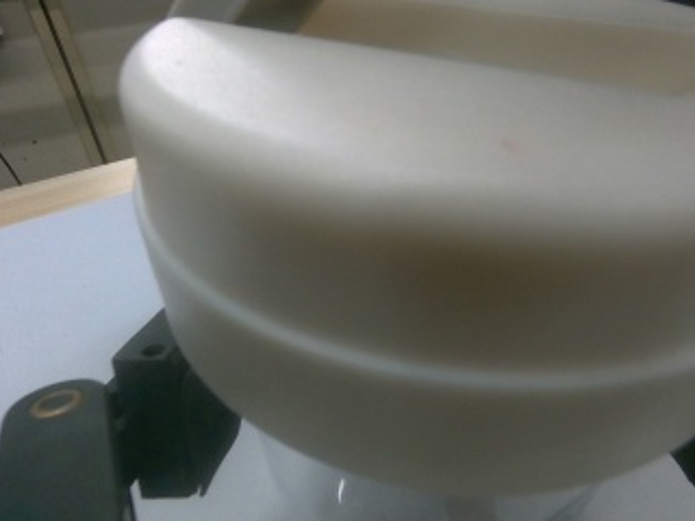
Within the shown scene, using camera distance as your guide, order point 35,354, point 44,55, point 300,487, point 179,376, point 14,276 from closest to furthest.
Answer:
point 179,376 → point 300,487 → point 35,354 → point 14,276 → point 44,55

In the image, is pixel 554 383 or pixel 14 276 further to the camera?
pixel 14 276

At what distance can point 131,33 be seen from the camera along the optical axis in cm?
121.1

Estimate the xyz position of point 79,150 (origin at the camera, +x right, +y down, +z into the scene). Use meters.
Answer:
(-0.682, -0.281, 1.262)

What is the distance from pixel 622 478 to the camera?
4.99 inches

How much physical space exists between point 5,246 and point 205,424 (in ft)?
0.71

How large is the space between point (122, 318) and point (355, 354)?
0.547 ft

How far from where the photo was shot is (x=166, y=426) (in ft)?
0.24

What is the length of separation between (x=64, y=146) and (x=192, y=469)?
138.1cm

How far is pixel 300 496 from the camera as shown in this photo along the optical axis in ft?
0.43

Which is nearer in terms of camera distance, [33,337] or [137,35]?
[33,337]

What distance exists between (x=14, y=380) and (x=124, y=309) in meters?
0.04

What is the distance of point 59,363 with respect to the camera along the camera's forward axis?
17.5 centimetres

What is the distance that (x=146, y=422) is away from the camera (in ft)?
0.24

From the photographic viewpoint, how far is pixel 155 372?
0.07 m

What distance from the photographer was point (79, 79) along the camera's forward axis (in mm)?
1188

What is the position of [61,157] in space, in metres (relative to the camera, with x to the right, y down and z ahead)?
(-0.714, -0.260, 1.242)
